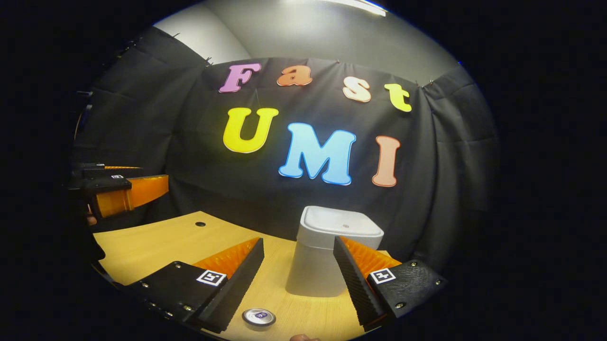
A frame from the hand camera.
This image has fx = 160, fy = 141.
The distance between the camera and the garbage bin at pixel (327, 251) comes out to 10.7 in.
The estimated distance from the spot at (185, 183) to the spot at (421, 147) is 54.9 in.
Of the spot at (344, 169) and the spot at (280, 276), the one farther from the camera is the spot at (344, 169).
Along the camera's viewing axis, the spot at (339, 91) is 26.8 in out.
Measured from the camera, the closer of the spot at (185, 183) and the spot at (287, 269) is the spot at (287, 269).
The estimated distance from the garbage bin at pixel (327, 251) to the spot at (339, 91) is 32.1 in.
